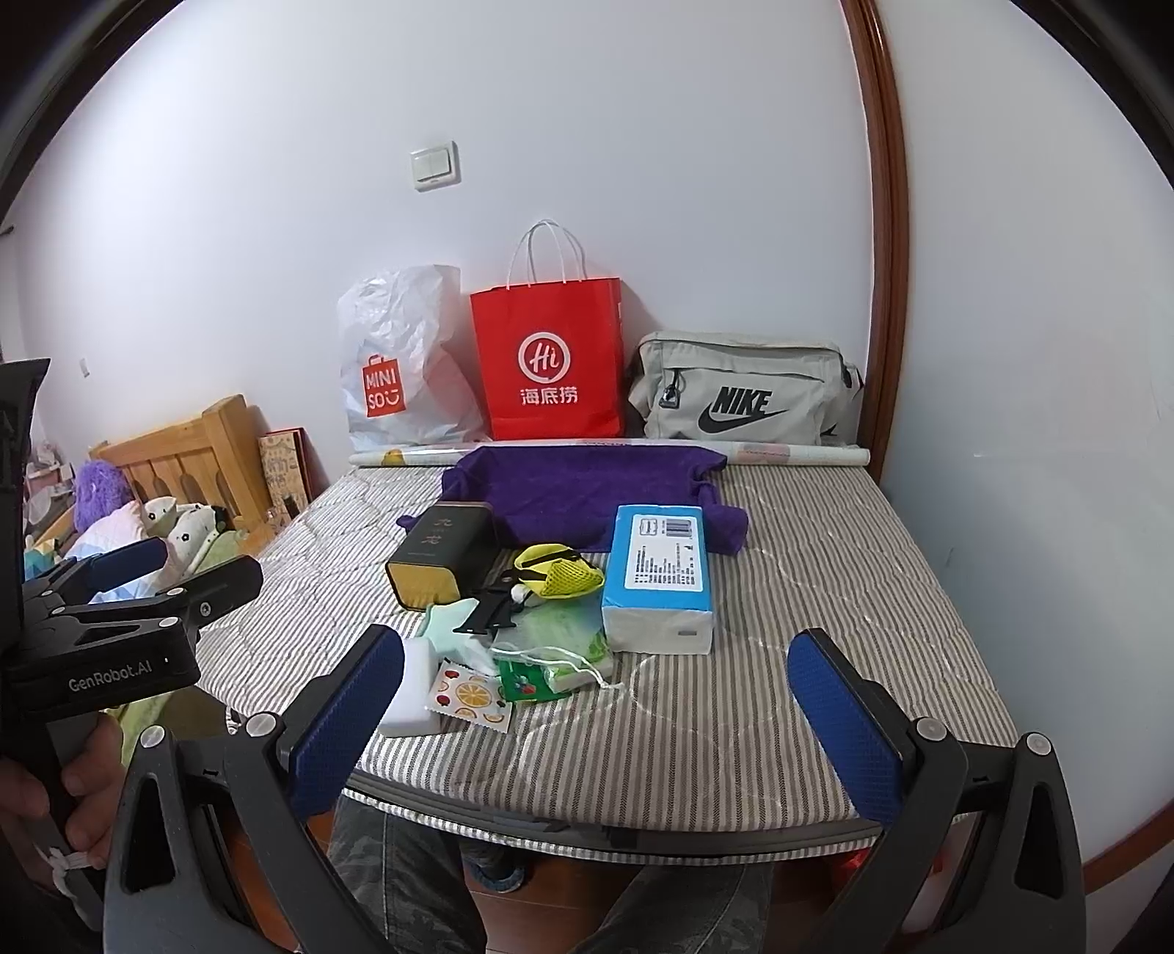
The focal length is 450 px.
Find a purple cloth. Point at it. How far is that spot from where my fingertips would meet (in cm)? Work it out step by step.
Where the fingertips would meet: at (600, 625), depth ~ 12.9 cm
Purple cloth: at (548, 494), depth ~ 62.3 cm
Ahead = object depth - fingertip depth = 62.3 - 12.9 = 49.4 cm
Right of the fingertips ~ -6.8 cm
Down from the fingertips ~ -4.5 cm
Straight-line distance = sqrt(ahead**2 + right**2 + down**2) = sqrt(49.4**2 + (-6.8)**2 + (-4.5)**2) = 50.1 cm
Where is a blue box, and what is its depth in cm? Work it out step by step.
Location: (658, 607)
Opposite edges: (605, 579), (709, 579)
Span in the image = 709 - 605 = 104 px
Actual span ~ 8.7 cm
Depth = focal length * actual span / span in the image = 450 * 8.7 / 104 = 37.6 cm
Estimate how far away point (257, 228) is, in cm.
66.8
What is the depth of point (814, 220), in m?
0.61
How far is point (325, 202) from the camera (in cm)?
64.8
